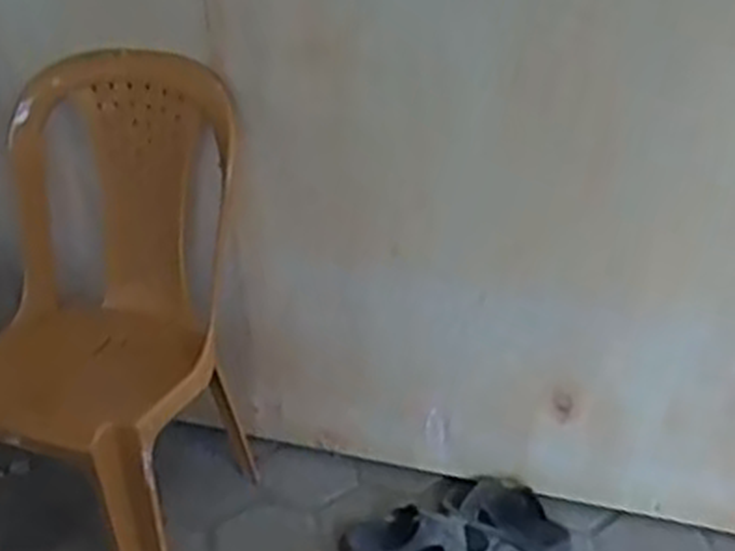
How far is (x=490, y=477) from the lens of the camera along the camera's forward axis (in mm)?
1990

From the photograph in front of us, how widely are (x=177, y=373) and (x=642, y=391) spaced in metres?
0.839

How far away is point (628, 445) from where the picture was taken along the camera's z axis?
1.834 m

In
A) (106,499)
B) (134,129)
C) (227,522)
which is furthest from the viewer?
(227,522)

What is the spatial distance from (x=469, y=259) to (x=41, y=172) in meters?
0.744

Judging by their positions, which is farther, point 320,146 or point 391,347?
point 391,347

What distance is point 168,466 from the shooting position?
2.039 m

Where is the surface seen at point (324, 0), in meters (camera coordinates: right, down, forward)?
(-0.064, -0.411, 1.573)

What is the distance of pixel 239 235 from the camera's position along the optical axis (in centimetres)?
184.0

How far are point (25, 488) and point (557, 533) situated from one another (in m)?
0.997

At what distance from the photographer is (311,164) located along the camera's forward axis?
5.725 feet

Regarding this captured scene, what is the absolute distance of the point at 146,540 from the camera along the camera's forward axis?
5.383 ft

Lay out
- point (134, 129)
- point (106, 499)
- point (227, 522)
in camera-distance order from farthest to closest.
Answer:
point (227, 522)
point (134, 129)
point (106, 499)

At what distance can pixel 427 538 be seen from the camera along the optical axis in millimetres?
1845

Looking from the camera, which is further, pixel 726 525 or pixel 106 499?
pixel 726 525

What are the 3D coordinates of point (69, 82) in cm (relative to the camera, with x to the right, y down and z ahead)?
(-50.0, -32.3, 175.4)

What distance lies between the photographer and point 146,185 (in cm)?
181.9

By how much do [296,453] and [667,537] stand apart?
72.7 centimetres

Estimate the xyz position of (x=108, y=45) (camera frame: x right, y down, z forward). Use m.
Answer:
(-0.433, -0.384, 1.753)

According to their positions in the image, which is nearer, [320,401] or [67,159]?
[67,159]

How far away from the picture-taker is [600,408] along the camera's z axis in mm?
1812

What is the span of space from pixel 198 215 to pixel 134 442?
43.7cm

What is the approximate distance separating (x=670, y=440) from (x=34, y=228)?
3.850 feet
